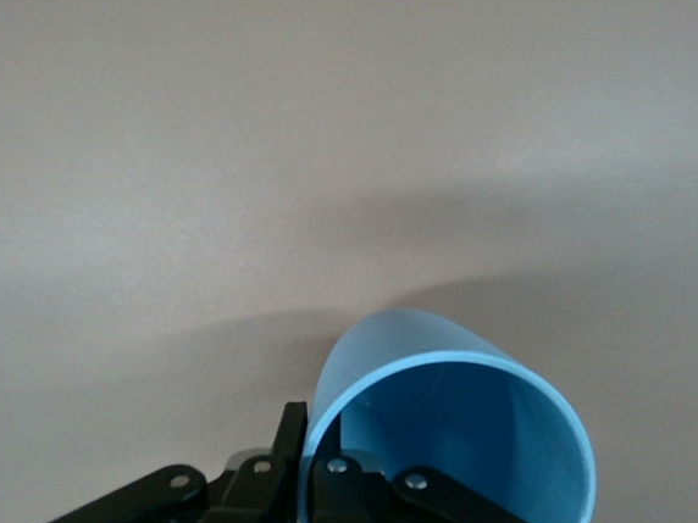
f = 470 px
Q1. In this picture, how far from the camera is the cup located at (471, 418)? I need it in millimeters.
A1. The scene depth at the cup located at (471, 418) is 199 mm.

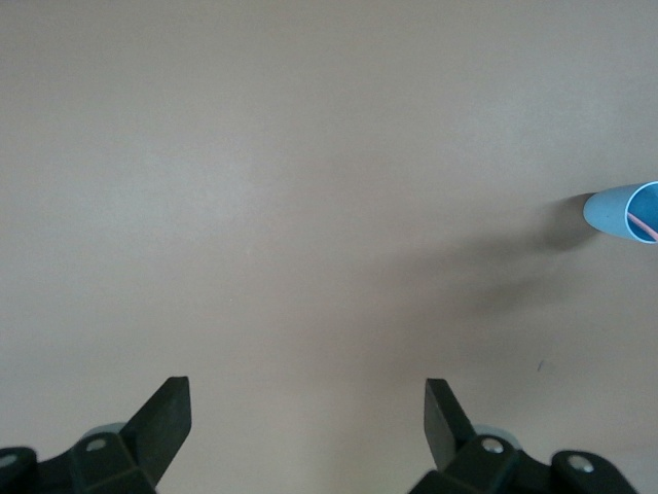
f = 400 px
Q2. In this picture, how far from the camera is the surface at (148, 420)? I need it in millimeters.
A2. The scene depth at the surface at (148, 420) is 119 mm.

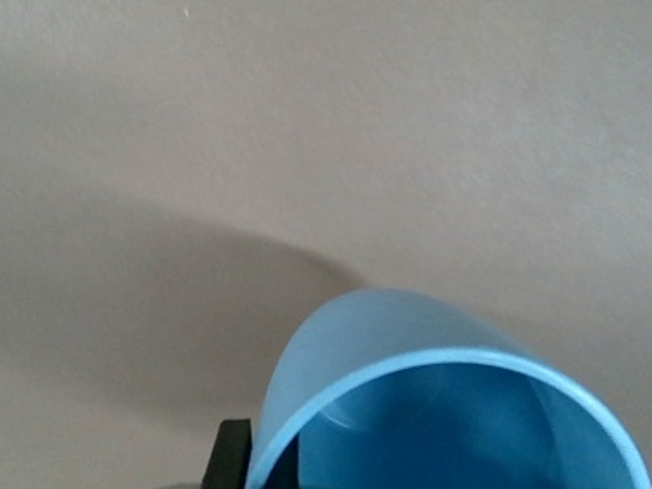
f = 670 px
Q3. In this picture, how far from the camera is the blue cup located at (465, 477)? I need it in millimeters.
A3. The scene depth at the blue cup located at (465, 477) is 197 mm.

